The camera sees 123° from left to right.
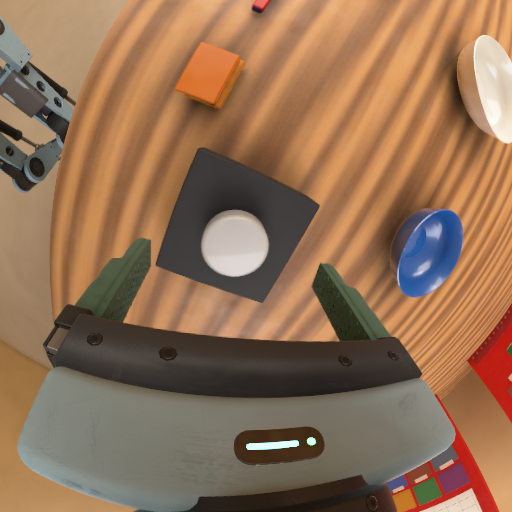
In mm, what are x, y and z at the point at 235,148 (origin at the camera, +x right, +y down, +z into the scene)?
(-23, -121, 248)

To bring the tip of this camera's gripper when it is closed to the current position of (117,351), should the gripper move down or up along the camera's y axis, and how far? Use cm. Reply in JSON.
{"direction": "down", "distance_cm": 1.8}

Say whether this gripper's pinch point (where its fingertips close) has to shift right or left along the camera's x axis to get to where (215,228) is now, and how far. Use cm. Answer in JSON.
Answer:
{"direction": "left", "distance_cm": 2.1}

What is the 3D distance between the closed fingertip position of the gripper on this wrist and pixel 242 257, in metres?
0.06

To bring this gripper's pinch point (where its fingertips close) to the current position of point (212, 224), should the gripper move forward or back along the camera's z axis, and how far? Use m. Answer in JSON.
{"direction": "forward", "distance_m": 0.043}

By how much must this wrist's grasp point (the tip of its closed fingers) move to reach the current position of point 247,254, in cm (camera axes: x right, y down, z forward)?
(0.5, -0.7, 5.7)

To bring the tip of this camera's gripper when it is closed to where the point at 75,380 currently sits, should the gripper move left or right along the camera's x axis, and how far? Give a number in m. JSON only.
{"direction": "left", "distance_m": 0.028}

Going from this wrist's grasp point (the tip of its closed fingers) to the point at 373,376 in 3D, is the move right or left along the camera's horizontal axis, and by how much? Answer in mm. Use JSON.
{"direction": "right", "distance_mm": 47}

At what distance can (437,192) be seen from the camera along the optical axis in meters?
0.30

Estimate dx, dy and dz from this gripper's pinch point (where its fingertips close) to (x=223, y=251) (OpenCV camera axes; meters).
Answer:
(-0.016, -0.010, 0.053)

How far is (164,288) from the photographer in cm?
32.0

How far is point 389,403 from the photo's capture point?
0.05 meters

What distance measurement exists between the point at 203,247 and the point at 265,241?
0.177ft

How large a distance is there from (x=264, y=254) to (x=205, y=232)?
0.06 m

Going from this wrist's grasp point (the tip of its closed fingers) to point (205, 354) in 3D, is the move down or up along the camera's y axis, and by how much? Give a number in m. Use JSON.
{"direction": "down", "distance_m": 0.020}

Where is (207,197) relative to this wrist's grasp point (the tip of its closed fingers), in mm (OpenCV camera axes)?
(-32, -60, 60)

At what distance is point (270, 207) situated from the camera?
0.732 ft

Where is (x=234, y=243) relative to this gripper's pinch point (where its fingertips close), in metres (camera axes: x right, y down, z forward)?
(-0.006, -0.016, 0.051)

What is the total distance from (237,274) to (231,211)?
0.06 meters

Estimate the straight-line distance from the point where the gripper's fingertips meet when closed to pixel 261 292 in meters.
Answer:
0.12
